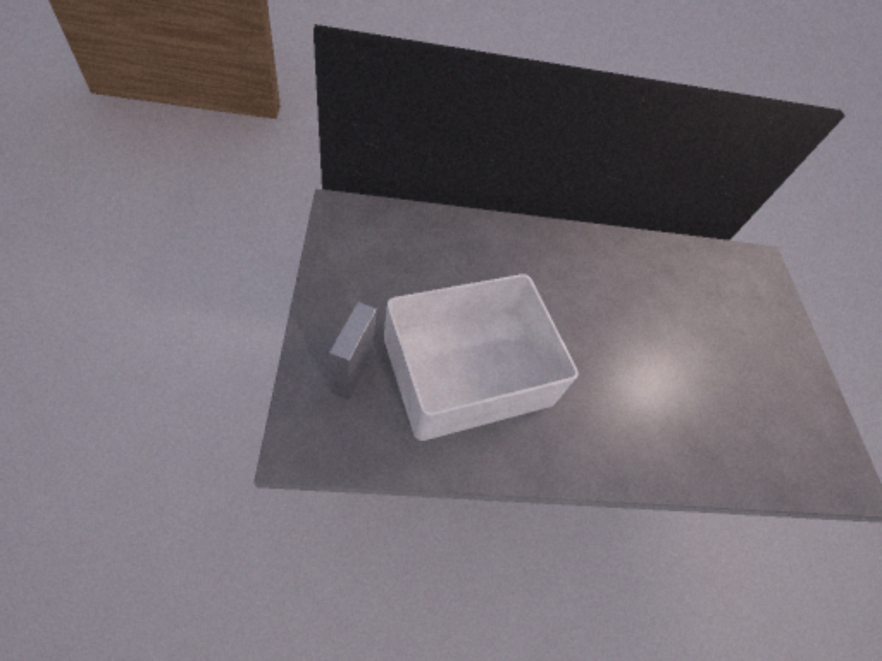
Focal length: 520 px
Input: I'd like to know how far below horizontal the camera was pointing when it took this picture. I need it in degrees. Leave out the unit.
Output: 57
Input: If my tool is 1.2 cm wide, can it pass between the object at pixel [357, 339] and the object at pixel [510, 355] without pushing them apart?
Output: Yes
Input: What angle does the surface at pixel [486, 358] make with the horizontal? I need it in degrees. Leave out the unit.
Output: 0
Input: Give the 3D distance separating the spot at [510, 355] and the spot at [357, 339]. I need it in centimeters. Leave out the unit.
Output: 29.5
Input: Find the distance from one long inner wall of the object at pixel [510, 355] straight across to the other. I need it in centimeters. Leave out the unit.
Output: 19.3
